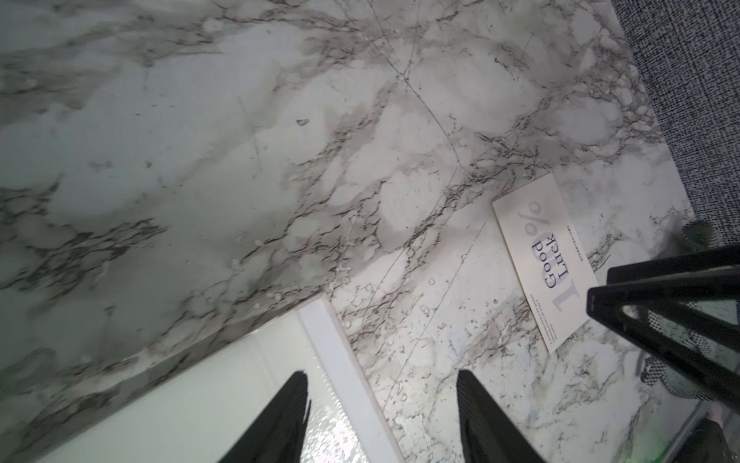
You're trying to reach the card. Move left or right? Answer: right
